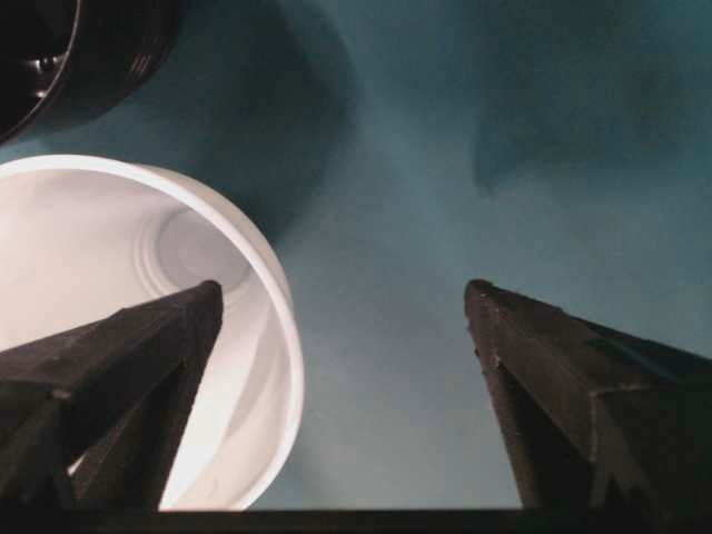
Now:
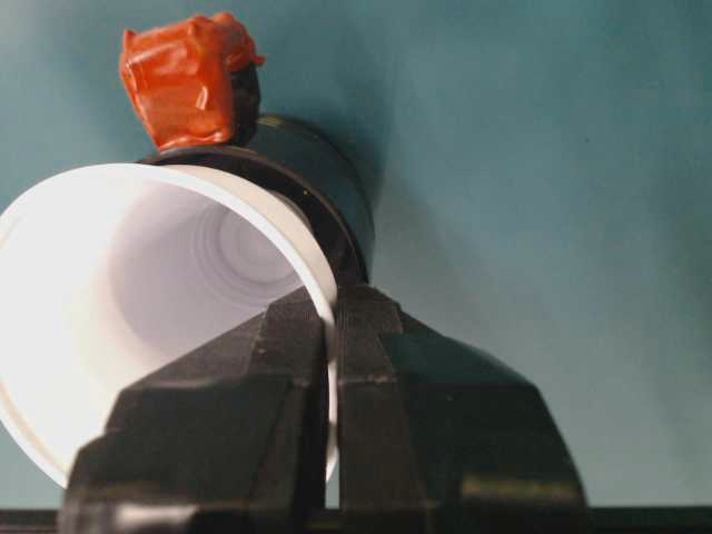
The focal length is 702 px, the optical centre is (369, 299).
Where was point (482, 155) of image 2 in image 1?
out of view
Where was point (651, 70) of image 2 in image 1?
out of view
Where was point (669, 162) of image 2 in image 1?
out of view
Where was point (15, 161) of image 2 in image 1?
out of view
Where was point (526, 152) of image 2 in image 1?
out of view
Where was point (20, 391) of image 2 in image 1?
out of view
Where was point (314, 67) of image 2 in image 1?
out of view
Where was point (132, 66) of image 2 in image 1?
out of view
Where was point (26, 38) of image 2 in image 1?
out of view
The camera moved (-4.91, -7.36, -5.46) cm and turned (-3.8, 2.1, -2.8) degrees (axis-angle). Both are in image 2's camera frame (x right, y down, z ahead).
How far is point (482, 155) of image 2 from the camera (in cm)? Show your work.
Same point in image 1: out of view, so can't triangulate
Depth ~ 21.8 cm
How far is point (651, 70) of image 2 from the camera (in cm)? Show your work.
Same point in image 1: out of view, so can't triangulate
Depth ~ 20.7 cm
